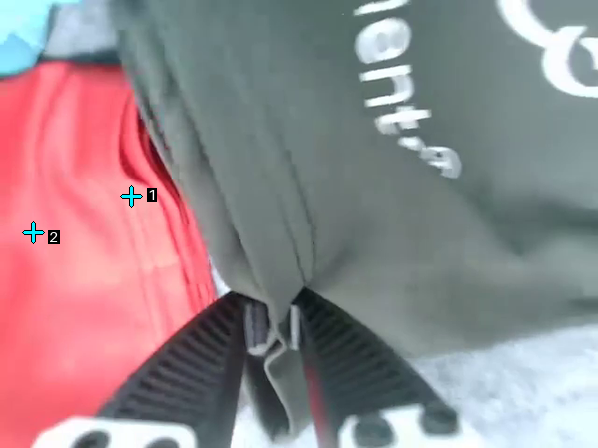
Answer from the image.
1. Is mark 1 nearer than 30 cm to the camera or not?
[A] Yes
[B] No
A
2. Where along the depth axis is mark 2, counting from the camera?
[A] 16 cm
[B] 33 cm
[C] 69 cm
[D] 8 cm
A
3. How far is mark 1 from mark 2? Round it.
4 cm.
